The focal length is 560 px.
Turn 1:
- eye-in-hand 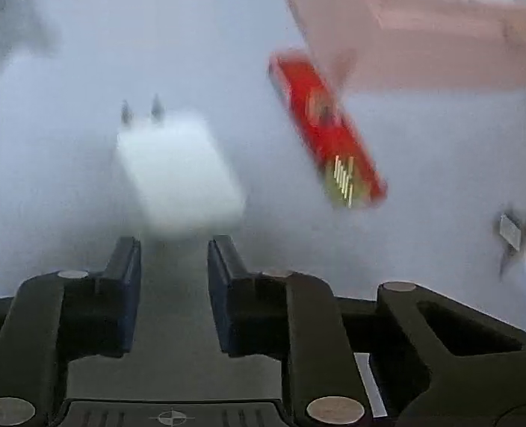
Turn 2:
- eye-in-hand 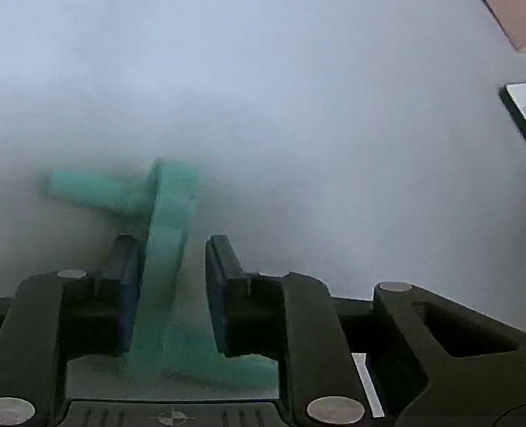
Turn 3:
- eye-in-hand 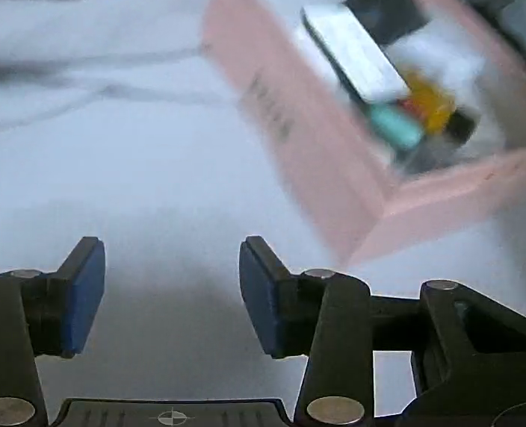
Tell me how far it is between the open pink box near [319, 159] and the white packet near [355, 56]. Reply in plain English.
A straight line from the open pink box near [319, 159] to the white packet near [355, 56] would be 0.096 m long.
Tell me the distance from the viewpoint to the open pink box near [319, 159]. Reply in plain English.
The camera's distance to the open pink box near [319, 159] comes out to 0.299 m.
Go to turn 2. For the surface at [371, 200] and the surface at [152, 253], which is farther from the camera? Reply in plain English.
Out of the surface at [371, 200] and the surface at [152, 253], the one further from the camera is the surface at [371, 200].
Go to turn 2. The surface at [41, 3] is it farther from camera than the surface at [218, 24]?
No
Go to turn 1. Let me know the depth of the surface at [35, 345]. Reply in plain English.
Seen from the camera, the surface at [35, 345] lies at a depth of 0.076 m.
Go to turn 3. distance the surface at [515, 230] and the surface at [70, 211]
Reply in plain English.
Taking depth into account, the surface at [515, 230] and the surface at [70, 211] are 0.294 m apart.
